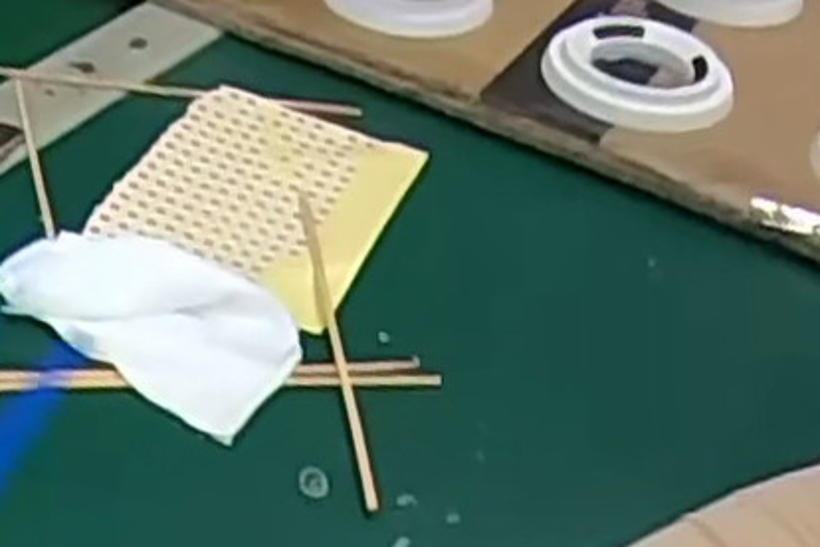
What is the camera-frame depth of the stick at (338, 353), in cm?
42.5
